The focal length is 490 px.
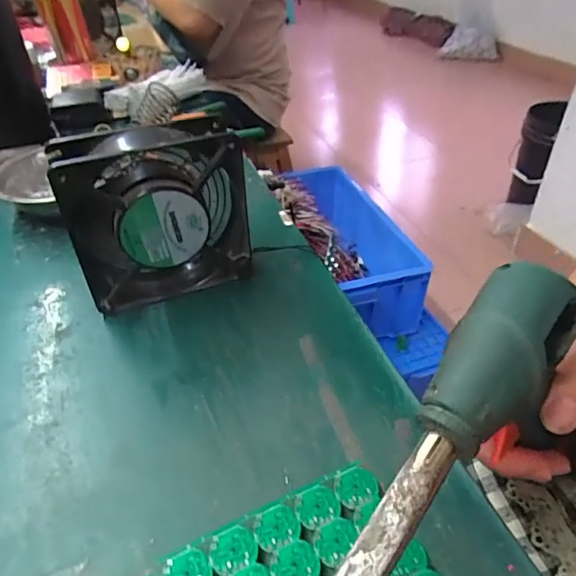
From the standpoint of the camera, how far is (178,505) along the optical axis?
0.242 m

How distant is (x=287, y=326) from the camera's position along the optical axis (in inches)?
13.64

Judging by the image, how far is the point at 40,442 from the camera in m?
0.273

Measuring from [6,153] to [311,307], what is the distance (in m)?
0.398

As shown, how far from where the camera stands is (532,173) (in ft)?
6.578

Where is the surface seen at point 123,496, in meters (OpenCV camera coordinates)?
(-0.084, 0.106, 0.248)

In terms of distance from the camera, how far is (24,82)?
60.8 cm

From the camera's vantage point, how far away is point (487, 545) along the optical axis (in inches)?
8.85

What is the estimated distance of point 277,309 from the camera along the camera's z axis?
1.186 ft

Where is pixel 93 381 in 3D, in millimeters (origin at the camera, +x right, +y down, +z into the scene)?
(-123, 59, 308)

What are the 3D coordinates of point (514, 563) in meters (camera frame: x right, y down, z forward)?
(0.102, 0.123, 0.218)

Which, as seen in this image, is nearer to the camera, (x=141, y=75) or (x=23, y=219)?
(x=23, y=219)

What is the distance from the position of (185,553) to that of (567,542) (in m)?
0.202

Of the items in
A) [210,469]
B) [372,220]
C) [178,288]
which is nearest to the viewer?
[210,469]

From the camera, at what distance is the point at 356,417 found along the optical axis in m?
0.280

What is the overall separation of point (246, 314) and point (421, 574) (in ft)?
0.657

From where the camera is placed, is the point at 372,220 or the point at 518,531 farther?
the point at 372,220

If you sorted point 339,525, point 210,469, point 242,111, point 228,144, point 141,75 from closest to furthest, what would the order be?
point 339,525
point 210,469
point 228,144
point 141,75
point 242,111

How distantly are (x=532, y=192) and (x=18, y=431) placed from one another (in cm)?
200.4

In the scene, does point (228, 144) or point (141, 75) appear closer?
point (228, 144)

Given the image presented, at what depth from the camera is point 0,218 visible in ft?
1.568

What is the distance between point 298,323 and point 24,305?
20.9 cm

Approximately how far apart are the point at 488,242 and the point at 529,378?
1.833 metres
